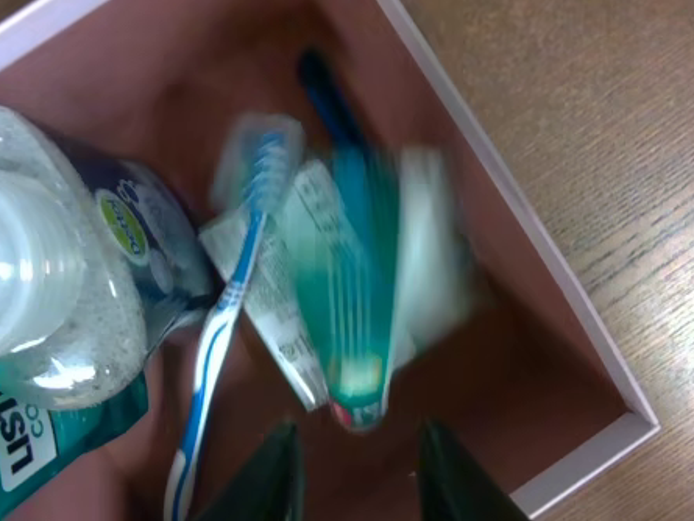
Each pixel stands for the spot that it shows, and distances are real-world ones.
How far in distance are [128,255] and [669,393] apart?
0.787ft

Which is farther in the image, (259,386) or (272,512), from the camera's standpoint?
(259,386)

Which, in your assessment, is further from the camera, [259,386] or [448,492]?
[259,386]

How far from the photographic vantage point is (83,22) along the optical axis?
14.8cm

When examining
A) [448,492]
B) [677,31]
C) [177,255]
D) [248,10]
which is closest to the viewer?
[448,492]

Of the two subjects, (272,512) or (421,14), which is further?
(421,14)

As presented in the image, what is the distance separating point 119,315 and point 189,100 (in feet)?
0.413

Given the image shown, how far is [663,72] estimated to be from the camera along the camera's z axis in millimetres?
224

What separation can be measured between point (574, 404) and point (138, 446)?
7.32 inches

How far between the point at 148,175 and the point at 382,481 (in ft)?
0.528

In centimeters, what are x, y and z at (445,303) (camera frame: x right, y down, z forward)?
(4.4, 1.9, 22.4)

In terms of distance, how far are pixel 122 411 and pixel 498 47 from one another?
221 mm

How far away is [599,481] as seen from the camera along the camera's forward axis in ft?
0.767

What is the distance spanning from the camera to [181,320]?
17.5 cm

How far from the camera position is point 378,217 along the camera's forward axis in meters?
0.185

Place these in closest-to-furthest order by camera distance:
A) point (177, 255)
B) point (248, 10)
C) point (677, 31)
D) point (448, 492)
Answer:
point (448, 492), point (177, 255), point (248, 10), point (677, 31)

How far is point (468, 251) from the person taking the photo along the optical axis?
8.75 inches

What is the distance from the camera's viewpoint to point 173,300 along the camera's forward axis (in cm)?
16.2

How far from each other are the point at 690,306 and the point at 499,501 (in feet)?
0.719

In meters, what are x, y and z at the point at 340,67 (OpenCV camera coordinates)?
(-0.003, -0.084, 0.223)

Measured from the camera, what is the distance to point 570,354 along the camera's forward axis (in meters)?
0.174

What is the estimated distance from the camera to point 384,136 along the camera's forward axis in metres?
0.222

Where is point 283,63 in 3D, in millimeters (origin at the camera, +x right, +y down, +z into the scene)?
(-28, -86, 224)
